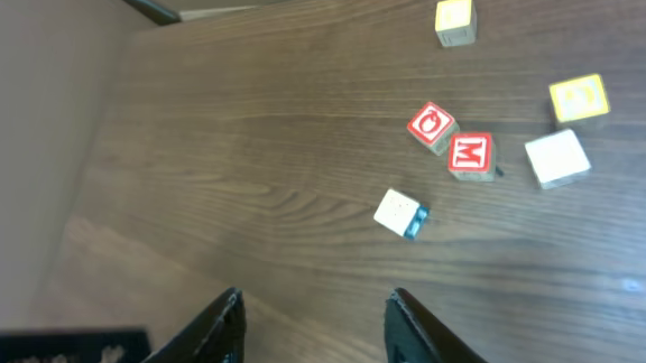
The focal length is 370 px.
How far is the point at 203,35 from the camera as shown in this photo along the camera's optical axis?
0.578m

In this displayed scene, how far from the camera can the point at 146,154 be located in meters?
0.580

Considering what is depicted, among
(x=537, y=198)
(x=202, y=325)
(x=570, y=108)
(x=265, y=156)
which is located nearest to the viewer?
(x=202, y=325)

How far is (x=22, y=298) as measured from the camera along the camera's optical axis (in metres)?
0.638

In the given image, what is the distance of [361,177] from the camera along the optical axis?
1.197 feet

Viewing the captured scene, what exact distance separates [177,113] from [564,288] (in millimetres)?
532

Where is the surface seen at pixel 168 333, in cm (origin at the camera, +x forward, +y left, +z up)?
(45.3, 19.4, -19.1)

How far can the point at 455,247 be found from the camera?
0.995 ft

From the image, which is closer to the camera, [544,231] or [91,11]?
[544,231]

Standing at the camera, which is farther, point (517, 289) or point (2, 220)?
point (2, 220)

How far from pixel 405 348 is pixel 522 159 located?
0.863 ft

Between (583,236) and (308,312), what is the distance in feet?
0.782

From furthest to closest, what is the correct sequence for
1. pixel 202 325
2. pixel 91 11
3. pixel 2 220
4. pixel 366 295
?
1. pixel 91 11
2. pixel 2 220
3. pixel 366 295
4. pixel 202 325

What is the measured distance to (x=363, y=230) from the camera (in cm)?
34.9

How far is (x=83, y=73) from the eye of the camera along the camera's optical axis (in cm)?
67.7

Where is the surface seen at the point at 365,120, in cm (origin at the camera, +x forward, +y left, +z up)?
(38.0, -4.3, 6.4)

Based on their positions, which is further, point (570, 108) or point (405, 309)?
point (570, 108)

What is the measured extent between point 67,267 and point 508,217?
0.693m

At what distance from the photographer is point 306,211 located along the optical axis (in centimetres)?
38.9

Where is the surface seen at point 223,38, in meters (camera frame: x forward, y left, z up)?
(0.546, 0.152, 0.219)

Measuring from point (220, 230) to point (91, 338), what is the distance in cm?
27.8

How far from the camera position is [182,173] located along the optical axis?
51.8cm

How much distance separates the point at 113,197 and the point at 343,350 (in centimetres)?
47.3
